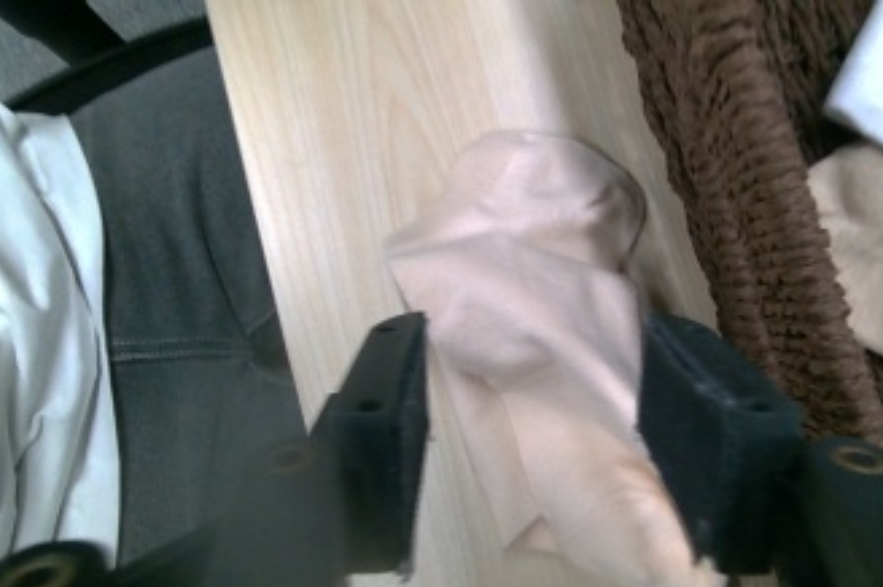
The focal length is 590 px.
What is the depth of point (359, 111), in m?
0.236
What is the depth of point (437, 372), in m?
0.224
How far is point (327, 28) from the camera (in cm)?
24.1
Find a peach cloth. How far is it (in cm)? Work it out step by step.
Pixel: (510, 254)
Edge pixels: (495, 132), (587, 570)
Apparent size = √((587 - 495)² + (570 - 132)²) = 448 px
Real size ≈ 15.7 cm
Depth = focal length × real size / apparent size = 590 × 15.7 / 448 = 20.7 cm
